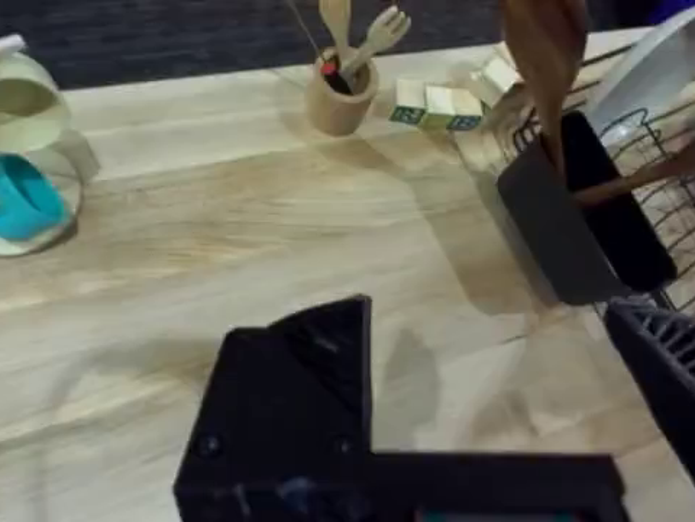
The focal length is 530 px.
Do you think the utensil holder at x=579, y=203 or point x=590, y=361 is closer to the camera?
The utensil holder at x=579, y=203
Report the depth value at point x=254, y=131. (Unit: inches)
20 inches
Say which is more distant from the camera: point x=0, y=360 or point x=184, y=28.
Point x=184, y=28
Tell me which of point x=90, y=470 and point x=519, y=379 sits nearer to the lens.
Point x=90, y=470
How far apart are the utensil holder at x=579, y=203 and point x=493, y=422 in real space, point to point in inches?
8 inches
